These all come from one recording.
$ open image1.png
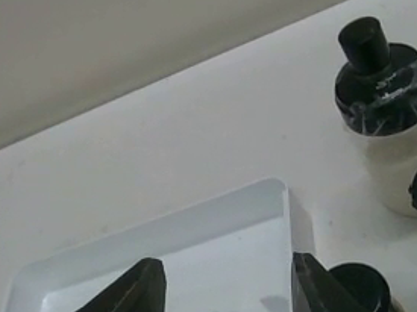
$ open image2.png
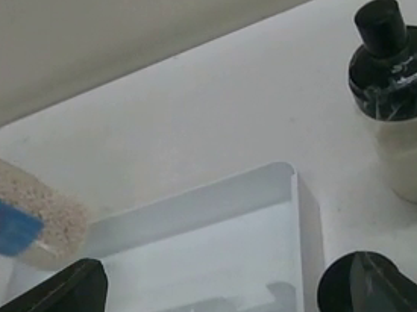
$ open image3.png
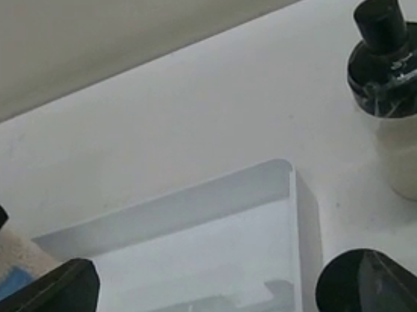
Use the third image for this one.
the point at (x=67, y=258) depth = 53 cm
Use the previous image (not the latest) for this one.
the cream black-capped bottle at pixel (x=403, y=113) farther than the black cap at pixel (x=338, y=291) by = 6 cm
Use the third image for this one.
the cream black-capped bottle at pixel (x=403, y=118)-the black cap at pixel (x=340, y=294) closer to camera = The black cap
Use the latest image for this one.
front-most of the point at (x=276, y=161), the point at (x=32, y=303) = The point at (x=32, y=303)
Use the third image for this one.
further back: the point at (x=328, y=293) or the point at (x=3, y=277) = The point at (x=3, y=277)
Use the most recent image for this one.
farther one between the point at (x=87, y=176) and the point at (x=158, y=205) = The point at (x=87, y=176)
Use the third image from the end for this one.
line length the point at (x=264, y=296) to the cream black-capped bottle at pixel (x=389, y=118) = 16 cm
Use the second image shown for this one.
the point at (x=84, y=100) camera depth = 72 cm
